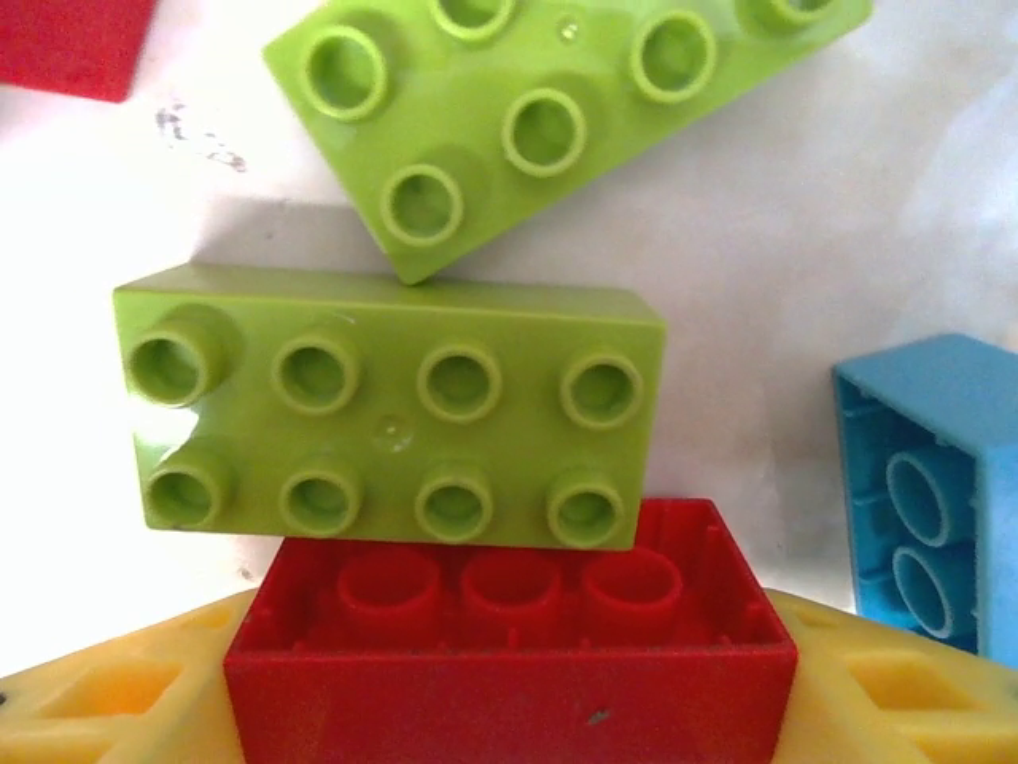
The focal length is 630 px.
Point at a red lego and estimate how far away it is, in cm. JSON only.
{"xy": [401, 653], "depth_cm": 6.9}
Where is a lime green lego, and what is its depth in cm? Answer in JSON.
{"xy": [309, 405], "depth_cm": 7.2}
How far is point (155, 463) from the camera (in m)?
0.077
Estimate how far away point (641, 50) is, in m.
0.067
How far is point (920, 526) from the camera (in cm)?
8.4
